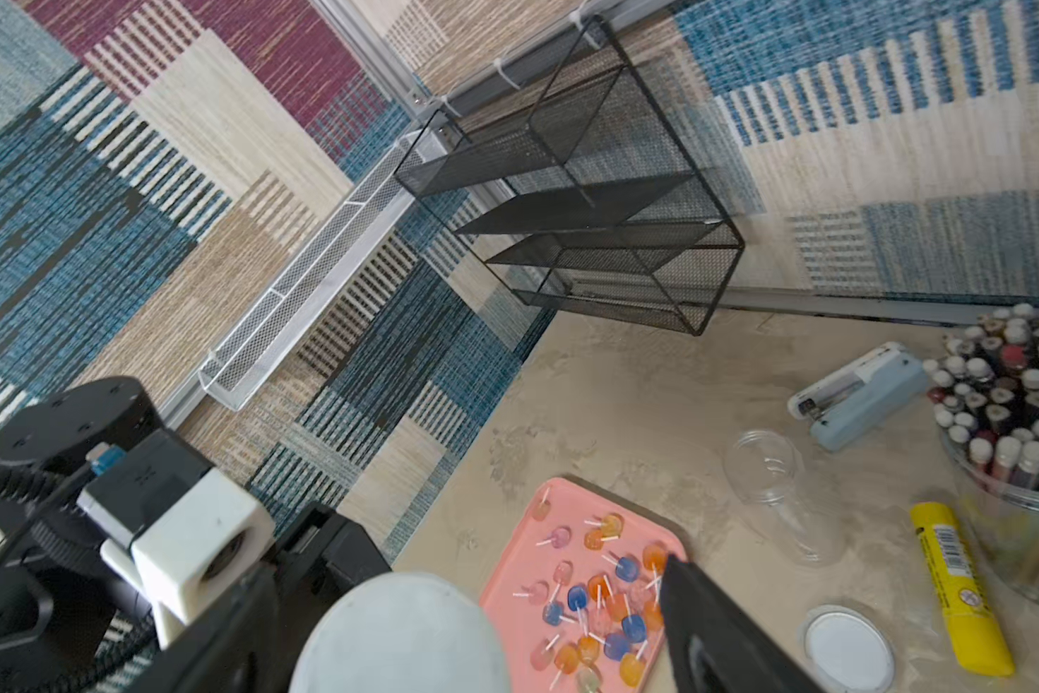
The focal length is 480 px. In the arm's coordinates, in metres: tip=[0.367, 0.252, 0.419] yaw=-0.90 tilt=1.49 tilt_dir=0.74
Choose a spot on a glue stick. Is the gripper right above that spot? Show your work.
Glue stick: pixel (975, 634)
Spot straight below the gripper: below the image
Error right in the image: about 0.105 m
Error up in the image: about 0.105 m
Image right, in the arm's axes = (cos(yaw), sin(yaw)) = (cos(-0.90), sin(-0.90)) = (0.622, -0.783)
Image up, in the arm's axes = (-sin(yaw), cos(yaw)) = (0.783, 0.622)
Move = error right * image right + error up * image up = 0.105 * (0.622, -0.783) + 0.105 * (0.783, 0.622) = (0.148, -0.017) m
Goal = tip + move = (0.367, 0.252) + (0.148, -0.017) = (0.515, 0.235) m
Distance to move = sqrt(0.148^2 + (-0.017)^2) = 0.149 m
Lined up (within 0.02 m)? 0.149 >= 0.02, so no
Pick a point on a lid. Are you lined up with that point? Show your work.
Lid: pixel (848, 652)
Spot straight below the gripper: below the image
Error right in the image: about 0.033 m
Error up in the image: about 0.124 m
Image right, in the arm's axes = (cos(yaw), sin(yaw)) = (cos(-0.90), sin(-0.90)) = (0.622, -0.783)
Image up, in the arm's axes = (-sin(yaw), cos(yaw)) = (0.783, 0.622)
Move = error right * image right + error up * image up = 0.033 * (0.622, -0.783) + 0.124 * (0.783, 0.622) = (0.118, 0.051) m
Goal = tip + move = (0.367, 0.252) + (0.118, 0.051) = (0.485, 0.303) m
Distance to move = sqrt(0.118^2 + 0.051^2) = 0.129 m
Lined up (within 0.02 m)? 0.129 >= 0.02, so no
